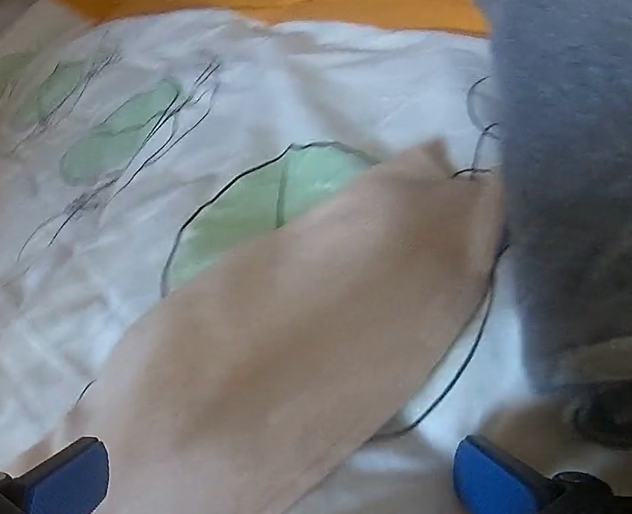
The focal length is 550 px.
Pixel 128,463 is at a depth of 0.156 metres.
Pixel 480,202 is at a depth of 0.190 metres.
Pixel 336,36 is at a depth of 0.349 metres.
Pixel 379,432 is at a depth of 0.137 metres.
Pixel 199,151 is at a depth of 0.310 metres.
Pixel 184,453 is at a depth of 0.152 metres.
